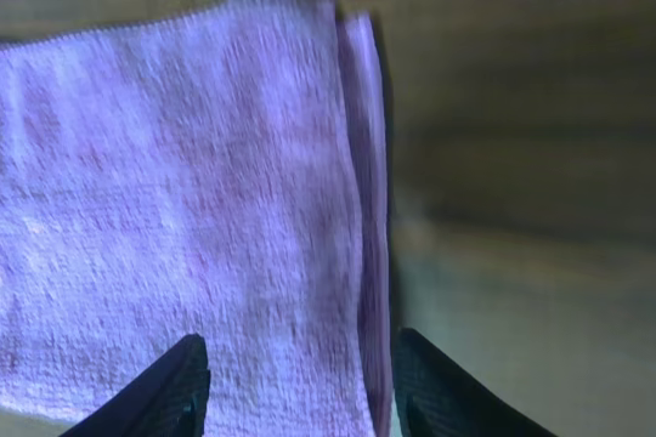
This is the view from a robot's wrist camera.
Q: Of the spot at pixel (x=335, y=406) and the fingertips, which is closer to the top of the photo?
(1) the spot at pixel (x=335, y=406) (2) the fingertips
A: 2
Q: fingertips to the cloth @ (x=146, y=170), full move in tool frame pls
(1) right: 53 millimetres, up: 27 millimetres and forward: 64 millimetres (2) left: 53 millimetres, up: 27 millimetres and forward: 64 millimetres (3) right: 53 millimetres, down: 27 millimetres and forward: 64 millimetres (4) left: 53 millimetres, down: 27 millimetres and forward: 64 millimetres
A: 2
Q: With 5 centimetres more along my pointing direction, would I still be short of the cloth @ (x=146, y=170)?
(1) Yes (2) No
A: 1
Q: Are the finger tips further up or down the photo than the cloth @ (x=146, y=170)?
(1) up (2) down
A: 2
